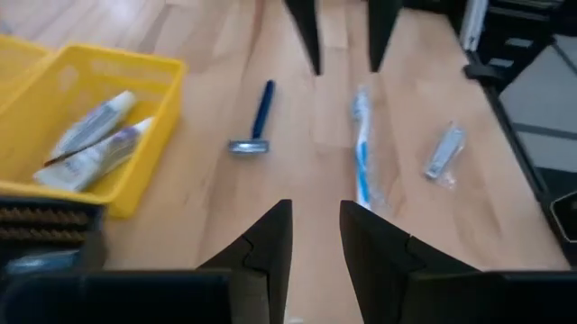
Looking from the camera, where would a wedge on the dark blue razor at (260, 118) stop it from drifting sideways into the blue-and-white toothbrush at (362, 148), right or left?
right
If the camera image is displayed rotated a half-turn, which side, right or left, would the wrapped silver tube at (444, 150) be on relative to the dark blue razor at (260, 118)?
left
